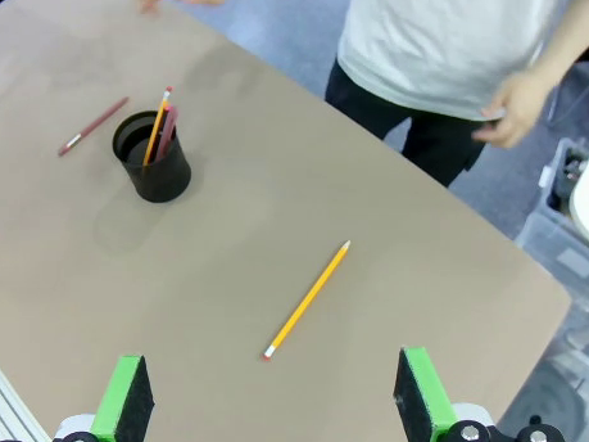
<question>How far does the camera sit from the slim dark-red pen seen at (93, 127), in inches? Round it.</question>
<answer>About 26 inches.</answer>
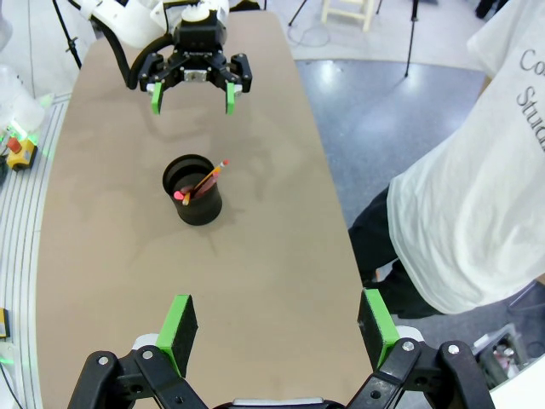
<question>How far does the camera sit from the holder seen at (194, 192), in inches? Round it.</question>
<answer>About 17 inches.</answer>
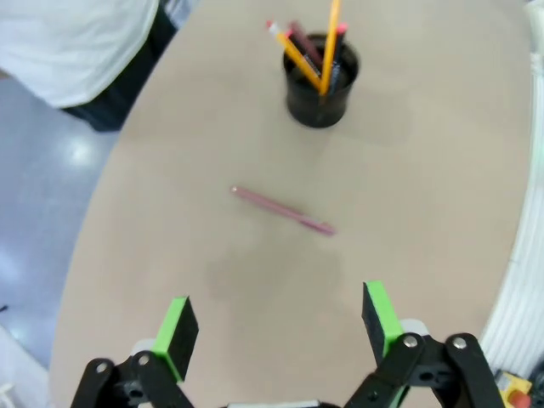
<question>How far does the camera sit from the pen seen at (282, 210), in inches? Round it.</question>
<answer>About 15 inches.</answer>
